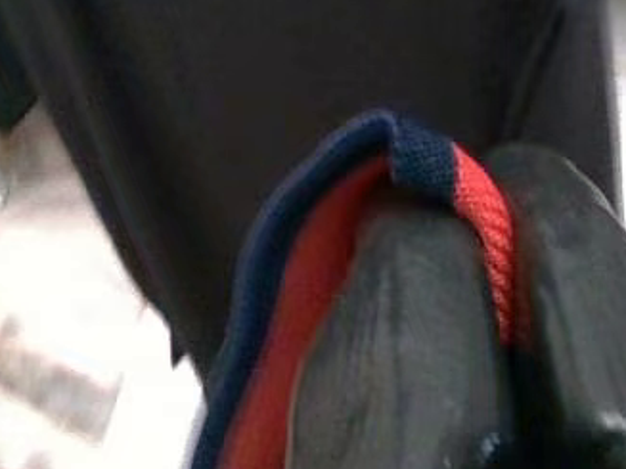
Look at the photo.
Prompt: From this vantage point, how far off is the point at [106, 446]? Measure in cm.
Response: 88.3 cm

Prompt: From this vantage point, how far off is the point at [542, 89]? Measure in cm.
Response: 17.7 cm

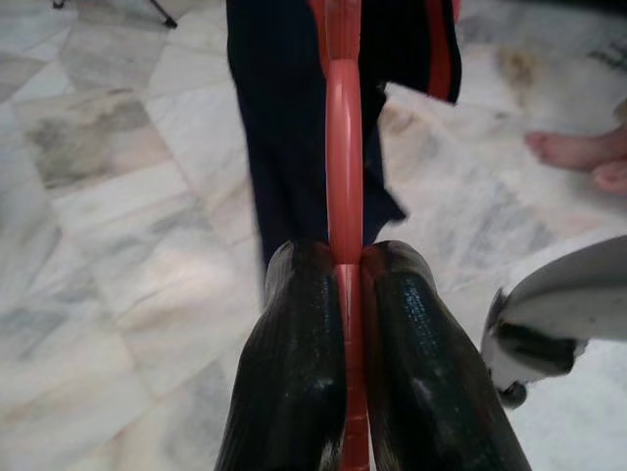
Prompt: From this vantage point, how far off is the point at [409, 348]? Measure in cm.
Response: 6.1 cm

Prompt: From this vantage point, how far off is the point at [243, 303]? Measure in cm.
Response: 83.8 cm

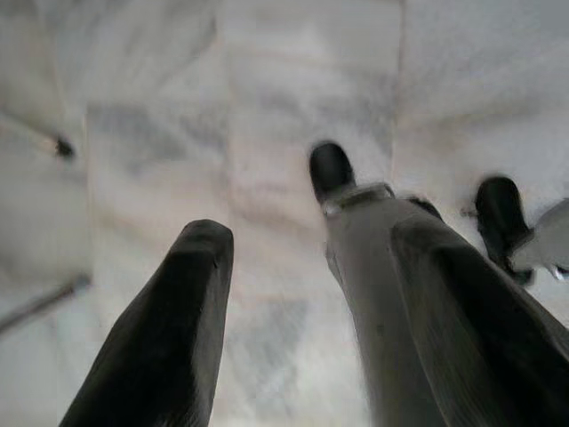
Prompt: From this vantage point, how far off is the point at [65, 164]? Measure in cm.
Response: 66.1 cm

Prompt: From this vantage point, how far off is the point at [103, 135]? Measure in cm.
Response: 64.5 cm

